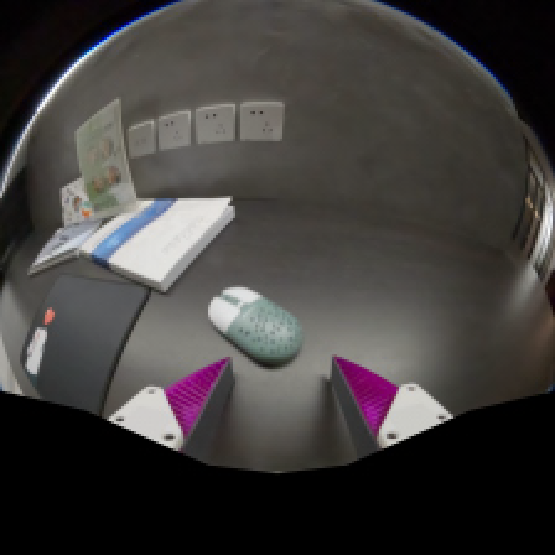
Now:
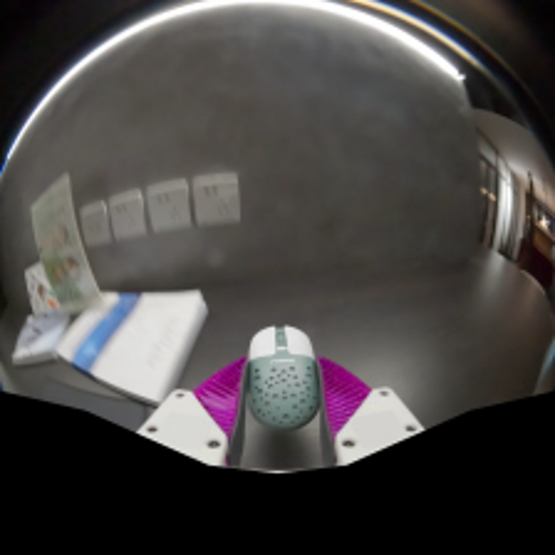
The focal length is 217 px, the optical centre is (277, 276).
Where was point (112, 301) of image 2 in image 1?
[147, 204]
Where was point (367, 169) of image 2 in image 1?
[415, 121]
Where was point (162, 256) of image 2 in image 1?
[202, 166]
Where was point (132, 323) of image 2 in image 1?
[161, 220]
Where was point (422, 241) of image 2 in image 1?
[463, 211]
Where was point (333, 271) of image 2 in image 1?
[368, 209]
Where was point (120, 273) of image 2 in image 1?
[160, 181]
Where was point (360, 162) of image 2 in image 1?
[408, 112]
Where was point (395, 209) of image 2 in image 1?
[439, 167]
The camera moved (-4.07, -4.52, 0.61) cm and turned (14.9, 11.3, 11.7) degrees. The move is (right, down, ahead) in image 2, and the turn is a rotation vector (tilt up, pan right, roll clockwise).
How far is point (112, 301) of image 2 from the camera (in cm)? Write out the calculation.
Match in image 1: (147, 204)
Lens distortion: too large to triangulate
Depth by eye ~ 35.7 cm
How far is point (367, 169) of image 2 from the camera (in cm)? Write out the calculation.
Match in image 1: (415, 121)
Lens distortion: too large to triangulate
Depth by eye ~ 40.0 cm
